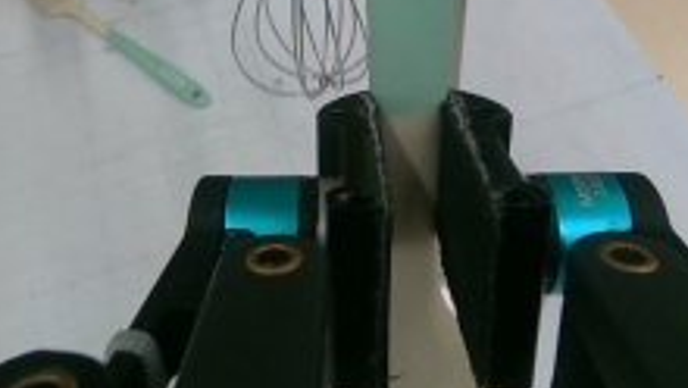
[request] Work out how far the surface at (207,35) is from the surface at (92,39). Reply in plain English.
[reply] It comes to 9.0 cm.
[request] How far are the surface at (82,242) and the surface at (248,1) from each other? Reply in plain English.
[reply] It's about 21.6 cm.
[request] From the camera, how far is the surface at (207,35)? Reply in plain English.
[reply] I'd say 49.8 cm.
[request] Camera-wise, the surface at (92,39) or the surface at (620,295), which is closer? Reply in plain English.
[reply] The surface at (620,295), it seems.
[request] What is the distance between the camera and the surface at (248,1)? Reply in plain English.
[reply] Its depth is about 51.2 cm.
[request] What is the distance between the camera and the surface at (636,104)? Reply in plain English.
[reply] Around 44.4 cm.
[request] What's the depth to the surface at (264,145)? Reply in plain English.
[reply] I'd estimate 45.1 cm.
